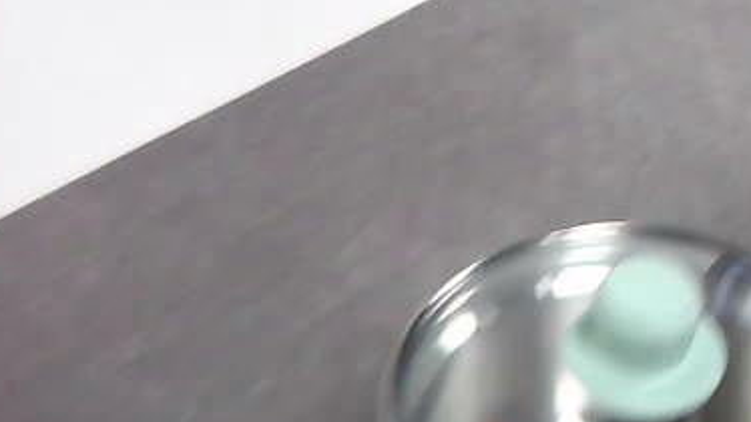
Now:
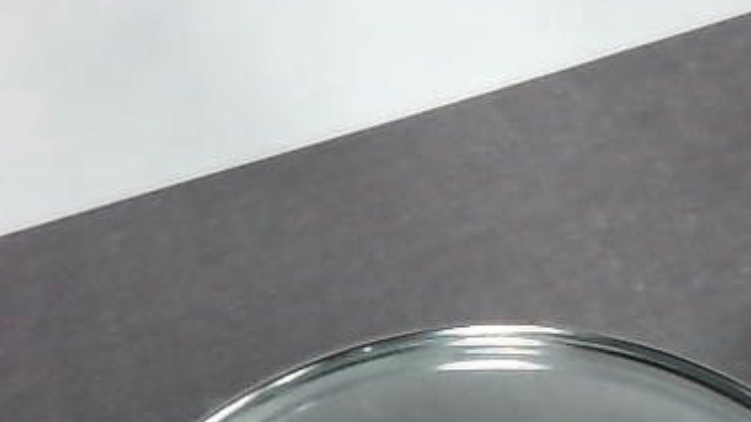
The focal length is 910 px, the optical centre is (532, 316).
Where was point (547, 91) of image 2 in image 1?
[53, 211]
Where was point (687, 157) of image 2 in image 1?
[231, 245]
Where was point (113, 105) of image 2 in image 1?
out of view
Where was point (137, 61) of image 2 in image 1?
out of view
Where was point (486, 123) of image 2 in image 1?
out of view
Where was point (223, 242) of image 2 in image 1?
out of view
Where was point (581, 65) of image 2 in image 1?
[94, 171]
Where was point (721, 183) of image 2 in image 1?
[274, 264]
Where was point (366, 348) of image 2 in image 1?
out of view
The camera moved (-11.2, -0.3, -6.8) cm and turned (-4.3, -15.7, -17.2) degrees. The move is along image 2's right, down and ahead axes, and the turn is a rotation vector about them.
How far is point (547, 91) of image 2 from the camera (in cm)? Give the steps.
Same point in image 1: (53, 211)
Lens distortion: small
Without the rotation = (53, 211) rotated by (4.3, 15.7, 17.2) degrees = (386, 63)
Parallax in x = 386 − 547 = -161 px
Pixels from centre = 386 − 532 = -146 px
Depth = (focal length × move right − pixels from centre × move ahead) ÷ parallax = (910 × (-11.2) − (-146) × (-6.8)) ÷ (-161) = (-10192 − 992.8) ÷ (-161) = -11184.8 ÷ (-161) = 69.5 cm
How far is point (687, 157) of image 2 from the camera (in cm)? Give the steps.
Same point in image 1: (231, 245)
Lens distortion: small
Without the rotation = (231, 245) rotated by (4.3, 15.7, 17.2) degrees = (528, 135)
Parallax in x = 528 − 687 = -159 px
Pixels from centre = 528 − 532 = -4 px
Depth = (focal length × move right − pixels from centre × move ahead) ÷ parallax = (910 × (-11.2) − (-4) × (-6.8)) ÷ (-159) = (-10192 − 27.2) ÷ (-159) = -10219.2 ÷ (-159) = 64.3 cm
